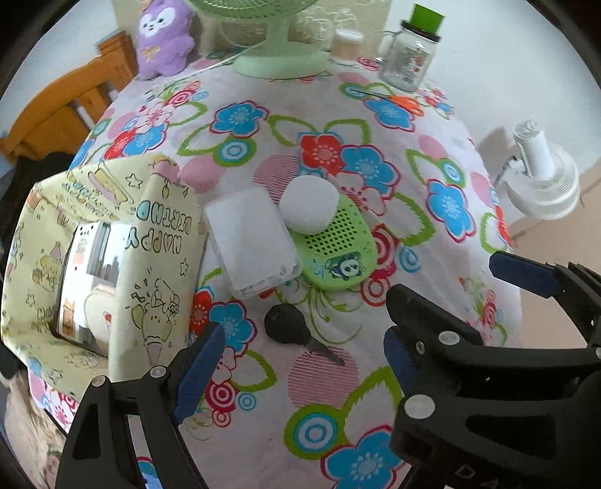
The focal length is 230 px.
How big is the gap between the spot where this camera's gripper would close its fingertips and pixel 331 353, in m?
0.07

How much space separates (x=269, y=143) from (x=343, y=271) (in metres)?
0.17

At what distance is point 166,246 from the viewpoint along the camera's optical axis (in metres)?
0.12

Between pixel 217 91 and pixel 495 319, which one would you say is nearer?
pixel 495 319

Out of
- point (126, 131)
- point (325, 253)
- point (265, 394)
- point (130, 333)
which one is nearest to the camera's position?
point (130, 333)

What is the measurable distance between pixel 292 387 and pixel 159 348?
107mm

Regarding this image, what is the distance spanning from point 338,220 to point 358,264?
4.4 centimetres

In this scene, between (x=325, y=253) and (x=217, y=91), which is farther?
(x=217, y=91)

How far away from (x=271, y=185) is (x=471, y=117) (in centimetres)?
67.0

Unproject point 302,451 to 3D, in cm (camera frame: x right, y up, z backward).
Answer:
(0.0, -16.1, -14.8)

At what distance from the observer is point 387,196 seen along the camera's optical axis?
0.23 metres

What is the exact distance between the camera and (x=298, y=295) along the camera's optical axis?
0.19m

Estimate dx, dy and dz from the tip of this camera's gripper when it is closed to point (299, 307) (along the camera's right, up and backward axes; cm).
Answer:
(-0.2, -0.2, -5.6)

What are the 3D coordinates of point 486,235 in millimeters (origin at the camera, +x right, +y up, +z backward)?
(241, 36, -229)

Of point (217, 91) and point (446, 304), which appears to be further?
point (217, 91)

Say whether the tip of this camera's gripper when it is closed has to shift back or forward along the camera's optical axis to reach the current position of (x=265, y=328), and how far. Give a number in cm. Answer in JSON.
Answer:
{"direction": "forward", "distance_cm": 4.8}

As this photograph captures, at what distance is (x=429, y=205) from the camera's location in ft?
0.76

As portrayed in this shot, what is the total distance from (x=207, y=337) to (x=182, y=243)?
0.08 meters

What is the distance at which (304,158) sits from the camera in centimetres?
23.3

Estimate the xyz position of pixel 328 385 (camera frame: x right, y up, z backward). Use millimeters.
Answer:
(21, -101, -169)

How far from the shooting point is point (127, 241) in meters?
0.09

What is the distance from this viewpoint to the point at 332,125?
0.26 meters

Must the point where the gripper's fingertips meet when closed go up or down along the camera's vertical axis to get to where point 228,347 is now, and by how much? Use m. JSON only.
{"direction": "down", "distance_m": 0.033}

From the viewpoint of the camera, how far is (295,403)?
163mm

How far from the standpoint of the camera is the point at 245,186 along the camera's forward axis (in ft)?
0.71

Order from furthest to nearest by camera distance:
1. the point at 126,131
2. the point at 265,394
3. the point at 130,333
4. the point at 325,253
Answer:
1. the point at 126,131
2. the point at 325,253
3. the point at 265,394
4. the point at 130,333

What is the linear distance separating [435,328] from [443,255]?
0.587ft
